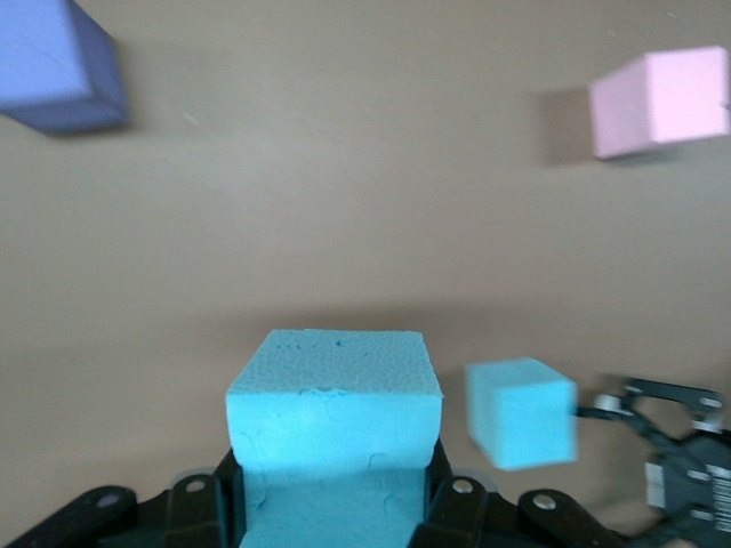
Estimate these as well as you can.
is the held block at [332, 422] more distant from the lens than the resting block at [519, 411]
No.
Work out how far point [239, 526] is from the camera's viewpoint. (in inches) Round it. Tell me briefly.
I'd estimate 5 inches.
Depth reading at point [262, 416]? (in inches) Round it. Tell me briefly.
About 5 inches from the camera.
Is point [210, 56] more than 31 inches from where the picture was taken?
No.
Depth of point [665, 139] from the viewer? (in inches) Round it. Tell me briefly.
12 inches or so.
What is the direct line distance between the held block at [332, 422] and the resting block at [519, 411]? (in inches) Round it. Tell me briefly.
Around 9 inches.
Of point [406, 61] and point [647, 404], which sits deeper in the scene? Tell me briefly.
That would be point [647, 404].
Distance of point [689, 394] from the lens? (in inches) Round it. Tell me briefly.
Point [689, 394] sits about 13 inches away.
